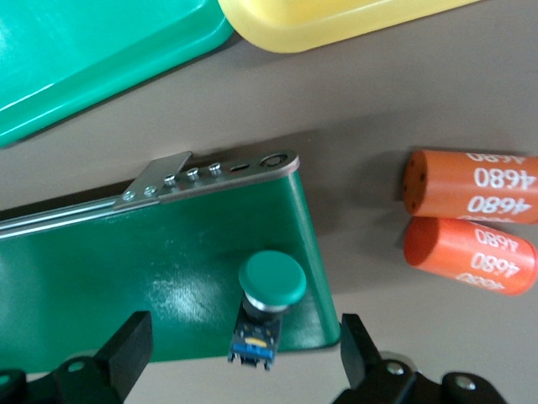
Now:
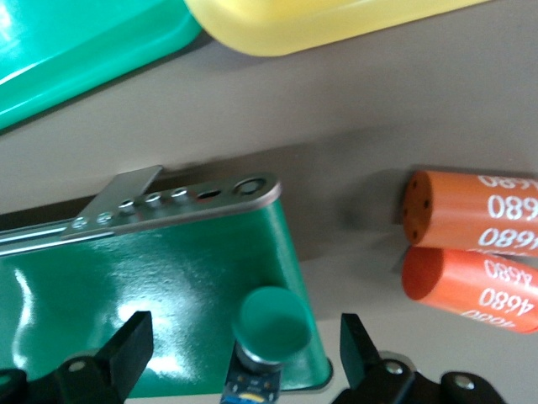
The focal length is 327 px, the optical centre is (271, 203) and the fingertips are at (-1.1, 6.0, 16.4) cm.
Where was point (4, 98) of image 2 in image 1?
[62, 93]
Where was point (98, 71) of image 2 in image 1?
[145, 68]
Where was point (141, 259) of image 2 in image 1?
[179, 225]
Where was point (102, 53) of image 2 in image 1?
[148, 53]
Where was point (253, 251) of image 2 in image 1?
[274, 215]
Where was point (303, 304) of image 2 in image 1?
[317, 266]
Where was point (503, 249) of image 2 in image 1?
[489, 215]
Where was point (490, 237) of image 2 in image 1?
[477, 204]
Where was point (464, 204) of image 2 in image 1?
[454, 176]
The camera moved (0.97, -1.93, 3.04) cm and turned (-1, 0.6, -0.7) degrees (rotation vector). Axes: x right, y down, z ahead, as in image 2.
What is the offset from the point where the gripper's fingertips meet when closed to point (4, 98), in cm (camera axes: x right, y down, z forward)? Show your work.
Match in image 1: (62, 93)
Lens distortion: small
Without the rotation = (62, 93) rotated by (1, -0.6, 0.7) degrees = (57, 83)
Disparity in x = 57 - 4 = 53 px
Pixels from centre = 57 - 271 = -214 px
Depth = (focal length · move right - pixels from centre · move ahead) / disparity = (327 · 0.97 - (-214) · 3.04) / 53 = (317.19 - (-650.56)) / 53 = 967.75 / 53 = 18.3 cm
Right of the camera ≈ -15.1 cm
Down from the camera ≈ -6.0 cm
From the fingertips = (right, down, depth) - fingertips = (-15.1, -6.0, 18.3) - (-1.1, 6.0, 16.4) = (-14.0, -12.0, 1.9) cm
If I closed now, would that point be between the fingertips? no
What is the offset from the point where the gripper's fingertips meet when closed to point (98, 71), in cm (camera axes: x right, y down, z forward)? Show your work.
Match in image 1: (145, 68)
Lens distortion: small
Without the rotation = (145, 68) rotated by (1, -0.6, 0.7) degrees = (142, 59)
Disparity in x = 142 - 98 = 44 px
Pixels from centre = 142 - 271 = -129 px
Depth = (focal length · move right - pixels from centre · move ahead) / disparity = (327 · 0.97 - (-129) · 3.04) / 44 = (317.19 - (-392.16)) / 44 = 709.35 / 44 = 16.1 cm
Right of the camera = (x - centre x) · depth / focal length = (98 - 271) · 16.1 / 327 = -8.5 cm
Down from the camera = (y - centre y) · depth / focal length = (71 - 203) · 16.1 / 327 = -6.5 cm
From the fingertips = (right, down, depth) - fingertips = (-8.5, -6.5, 16.1) - (-1.1, 6.0, 16.4) = (-7.4, -12.5, -0.3) cm
If I closed now, would that point be between the fingertips? no
